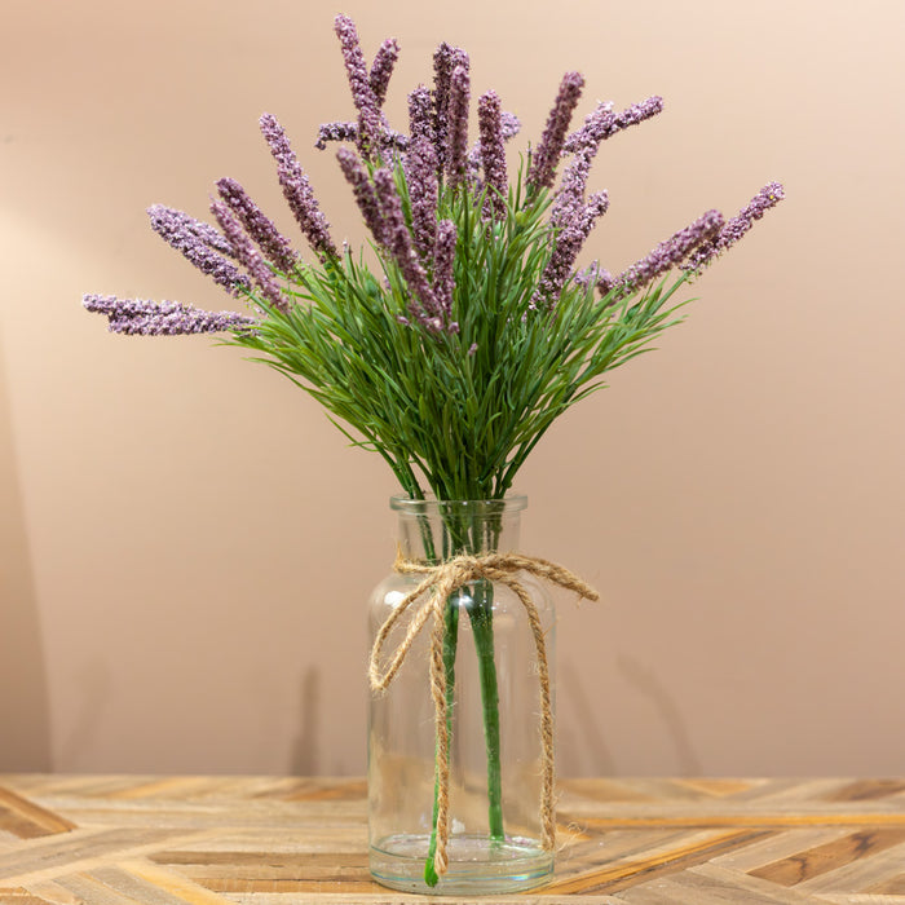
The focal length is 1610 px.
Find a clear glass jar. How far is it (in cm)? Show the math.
Position in the image: (469, 722)
Endpoints: (462, 504), (462, 892)
Size in pixels = 892 - 504 = 388 px
Actual size ≈ 16.8 cm
Depth = focal length * actual size / size in pixels = 1610 * 16.8 / 388 = 69.7 cm
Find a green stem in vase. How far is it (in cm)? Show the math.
Position in the image: (450, 696)
Endpoints: (429, 884), (458, 592)
Size in pixels = sqrt((458 - 429)^2 + (884 - 592)^2) = 293 px
Actual size ≈ 12.6 cm
Depth = focal length * actual size / size in pixels = 1610 * 12.6 / 293 = 69.2 cm
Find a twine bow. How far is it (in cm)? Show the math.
Position in the image: (436, 605)
Endpoints: (444, 872), (464, 556)
Size in pixels = sqrt((464 - 444)^2 + (872 - 556)^2) = 317 px
Actual size ≈ 13.4 cm
Depth = focal length * actual size / size in pixels = 1610 * 13.4 / 317 = 68.1 cm
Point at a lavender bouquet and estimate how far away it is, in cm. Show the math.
Position in the image: (440, 287)
Endpoints: (84, 300), (672, 319)
Size in pixels = sqrt((672 - 84)^2 + (319 - 300)^2) = 588 px
Actual size ≈ 24.8 cm
Depth = focal length * actual size / size in pixels = 1610 * 24.8 / 588 = 67.9 cm
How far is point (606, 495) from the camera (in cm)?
90.5
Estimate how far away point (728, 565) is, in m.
0.902
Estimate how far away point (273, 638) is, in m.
0.917
